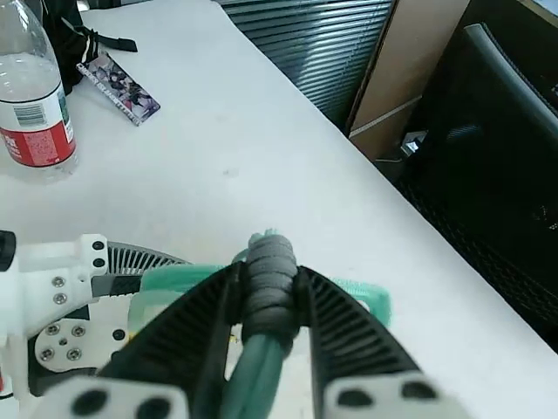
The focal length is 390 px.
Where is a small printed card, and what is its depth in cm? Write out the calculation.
Pixel: (128, 96)
Opposite edges: (91, 61), (149, 116)
Size in pixels = sqrt((149 - 91)^2 + (116 - 61)^2) = 80 px
Actual size ≈ 9.6 cm
Distance from the camera = focal length * actual size / size in pixels = 390 * 9.6 / 80 = 46.8 cm
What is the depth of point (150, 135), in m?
0.495
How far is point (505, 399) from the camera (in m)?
0.441
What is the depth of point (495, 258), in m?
0.653
